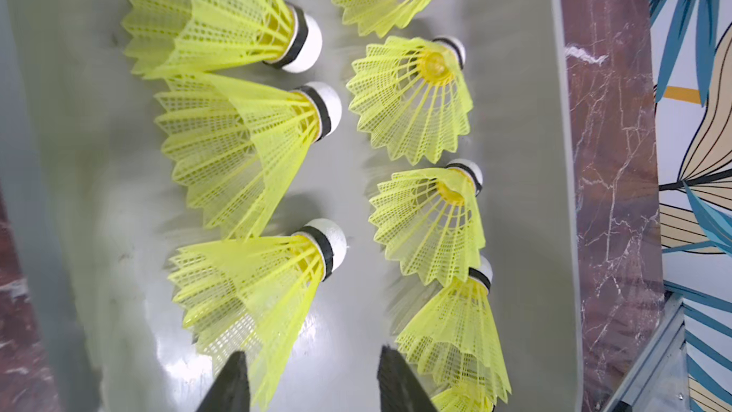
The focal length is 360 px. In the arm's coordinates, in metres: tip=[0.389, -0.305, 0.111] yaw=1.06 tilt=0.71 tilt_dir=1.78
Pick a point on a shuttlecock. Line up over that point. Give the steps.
Shuttlecock: pixel (245, 298)
Where the gripper would land: (258, 314)
Gap right in the picture ≈ -0.005 m
Gap up in the picture ≈ 0.006 m
Picture right, in the arm's axes = (cos(yaw), sin(yaw)) = (cos(1.06), sin(1.06)) = (0.489, 0.872)
Picture up, in the arm's axes = (-sin(yaw), cos(yaw)) = (-0.872, 0.489)
Move = gap right × picture right + gap up × picture up = -0.005 × (0.489, 0.872) + 0.006 × (-0.872, 0.489) = (-0.008, -0.001) m
Goal = tip + move = (0.389, -0.305) + (-0.008, -0.001) = (0.381, -0.306) m
Distance to move = √((-0.008)² + (-0.001)²) = 0.008 m
Lined up before the move (within 0.02 m)? 0.008 < 0.02, so yes
